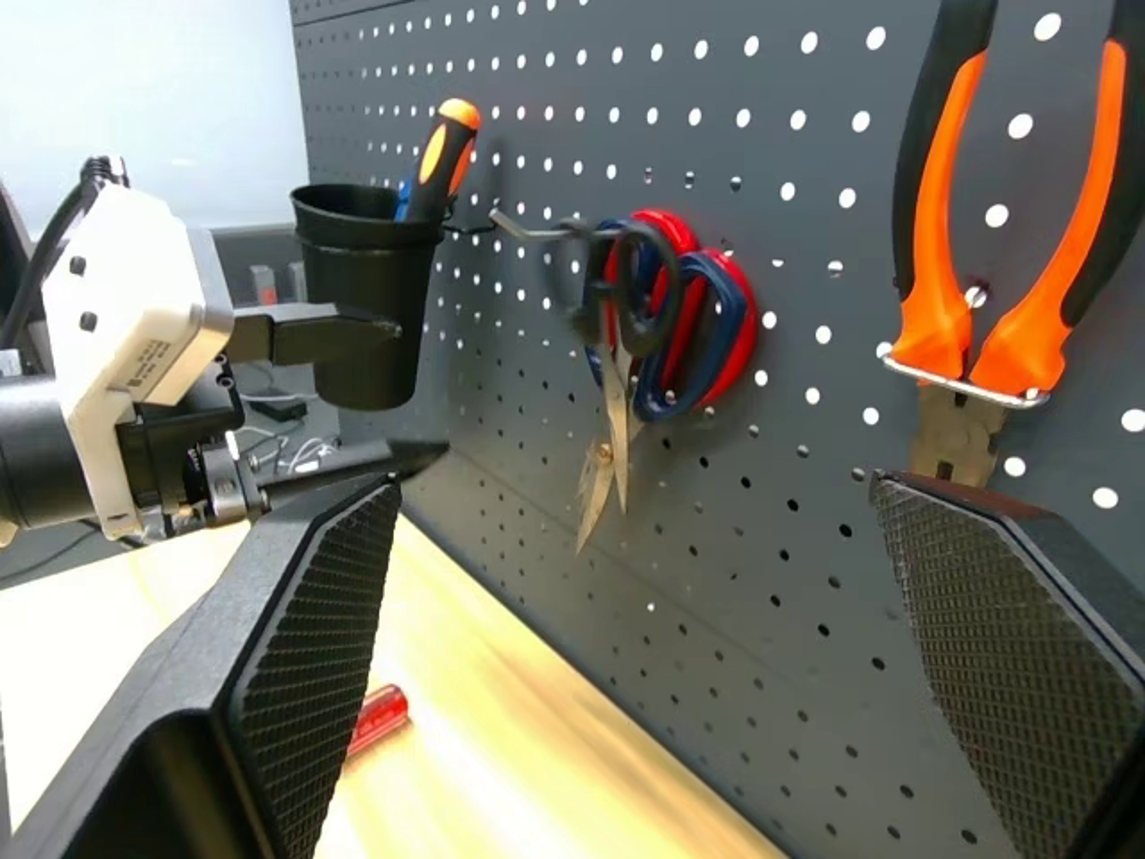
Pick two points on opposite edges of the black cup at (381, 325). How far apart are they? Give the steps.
Physical size ≈ 12.8 cm
Edge pixels: (363, 187), (392, 407)
Apparent size = √((392 − 363)² + (407 − 187)²) = 222 px
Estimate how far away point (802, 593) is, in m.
0.295
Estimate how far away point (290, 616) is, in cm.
6.8
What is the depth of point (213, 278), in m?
0.195
